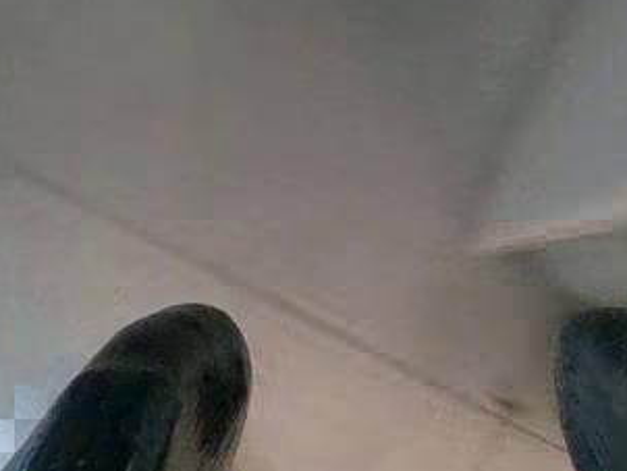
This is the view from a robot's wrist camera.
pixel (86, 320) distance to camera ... 66.5 centimeters
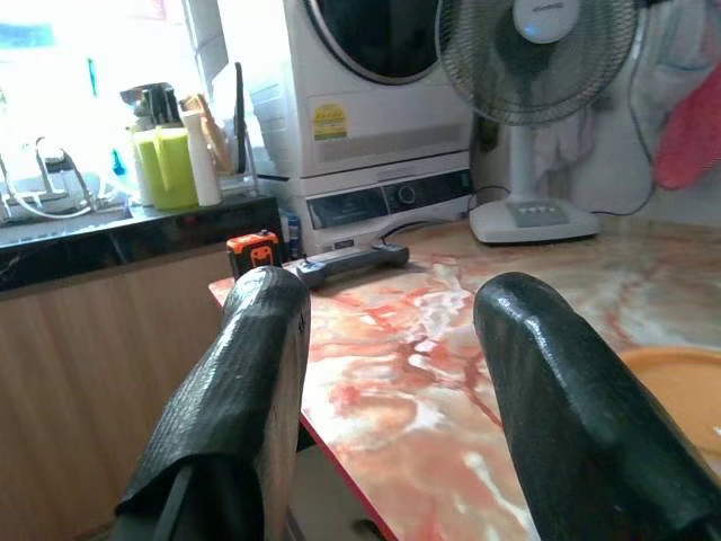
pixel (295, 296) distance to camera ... 9.2 centimeters
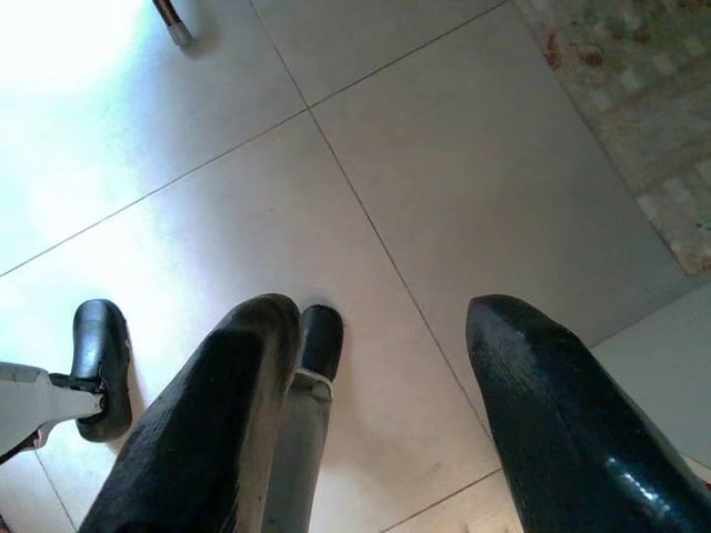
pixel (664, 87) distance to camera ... 65.7 centimeters
